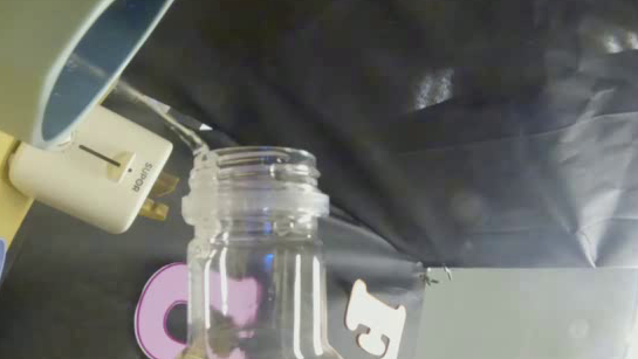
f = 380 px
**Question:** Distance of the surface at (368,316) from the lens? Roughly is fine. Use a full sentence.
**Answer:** From the viewpoint of this photo, the surface at (368,316) is 1.39m away.

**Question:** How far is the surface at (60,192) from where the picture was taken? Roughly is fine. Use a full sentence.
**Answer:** The range from the camera to the surface at (60,192) is 0.36m.

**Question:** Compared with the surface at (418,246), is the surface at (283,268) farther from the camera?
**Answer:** no

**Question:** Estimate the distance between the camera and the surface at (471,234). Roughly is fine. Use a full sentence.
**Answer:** The estimated depth of the surface at (471,234) from the camera is 1.34m.

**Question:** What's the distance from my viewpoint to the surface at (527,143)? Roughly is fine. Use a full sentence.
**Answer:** The estimated depth of the surface at (527,143) from the camera is 0.86m.

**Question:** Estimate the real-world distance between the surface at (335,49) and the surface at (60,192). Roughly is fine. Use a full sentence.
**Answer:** The vector from the surface at (335,49) to the surface at (60,192) has a length of 0.64m.

